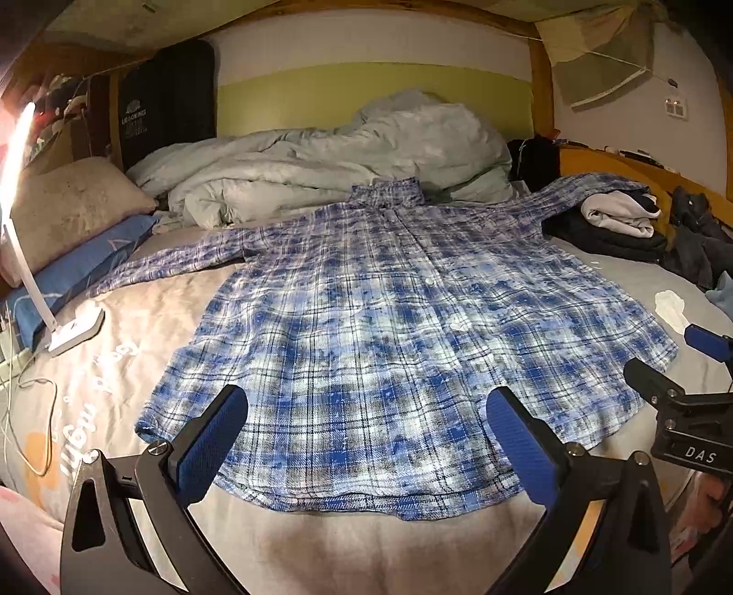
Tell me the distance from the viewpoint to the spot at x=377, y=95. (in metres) 0.914 metres or so.
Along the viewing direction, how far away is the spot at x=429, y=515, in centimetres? That's 13.5 centimetres.
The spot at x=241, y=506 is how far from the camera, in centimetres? Somewhere near 14.5 centimetres.
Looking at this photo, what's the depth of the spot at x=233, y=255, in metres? Roughly 0.503 metres.
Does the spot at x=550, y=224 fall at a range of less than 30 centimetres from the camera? No
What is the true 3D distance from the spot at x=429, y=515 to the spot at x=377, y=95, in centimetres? Estimated: 125.4 centimetres.
